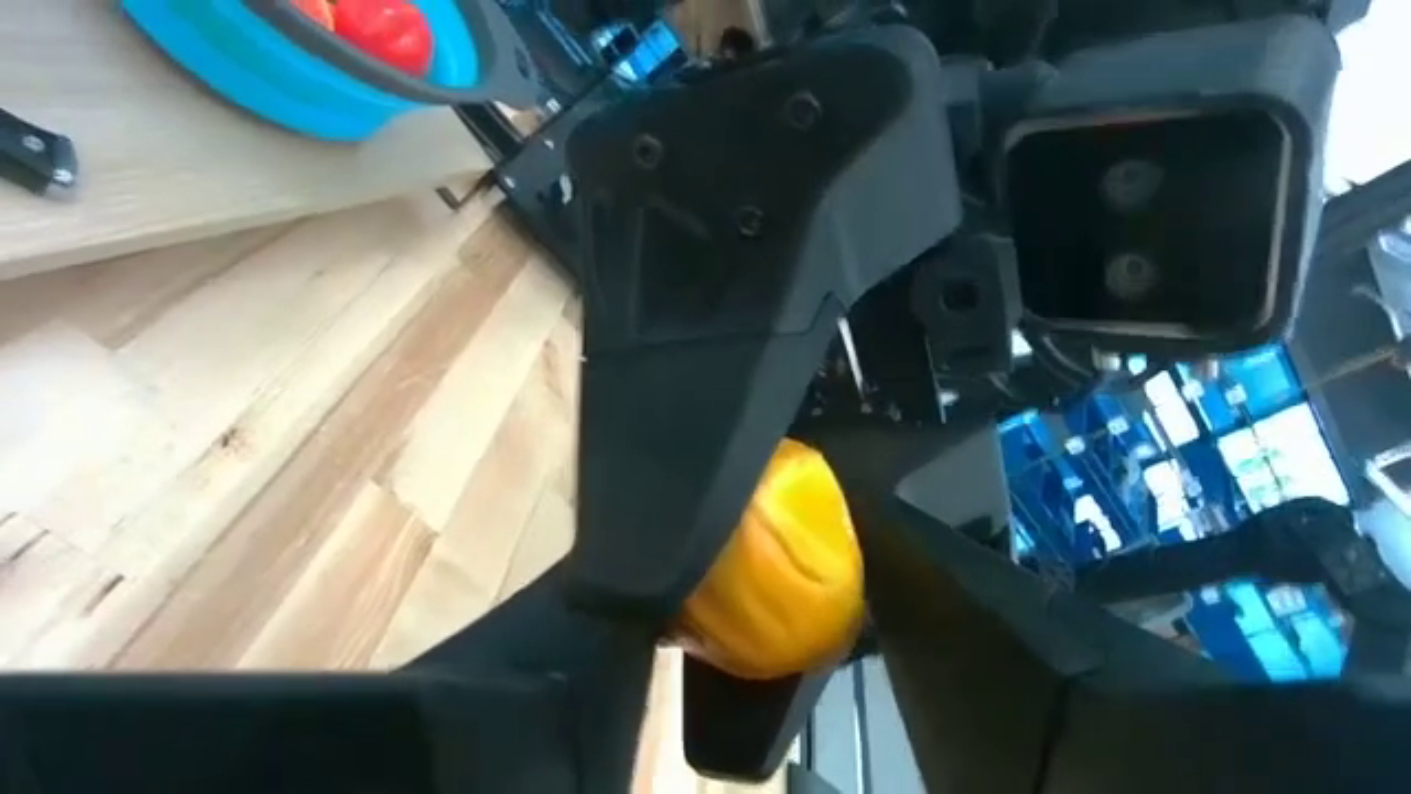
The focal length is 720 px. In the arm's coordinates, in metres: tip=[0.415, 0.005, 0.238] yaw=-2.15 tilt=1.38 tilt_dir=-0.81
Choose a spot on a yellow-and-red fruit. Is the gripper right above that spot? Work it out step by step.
Yellow-and-red fruit: at (770, 550)
Going straight down, the gripper lands: below the image
Error right in the image ≈ -0.011 m
Error up in the image ≈ -0.016 m (as if seen from straight overhead; perspective puts the point's pixel above the landing spot)
Image right, in the arm's axes = (cos(yaw), sin(yaw)) = (cos(-2.15), sin(-2.15)) = (-0.547, -0.837)
Image up, in the arm's axes = (-sin(yaw), cos(yaw)) = (0.837, -0.547)
Move = error right × image right + error up × image up = -0.011 × (-0.547, -0.837) + (-0.016) × (0.837, -0.547) = (-0.007, 0.018) m
Target = tip + move = (0.415, 0.005) + (-0.007, 0.018) = (0.408, 0.023) m
Distance to move = √((-0.007)² + 0.018²) = 0.019 m
Lined up (within 0.02 m)? 0.019 < 0.02, so yes
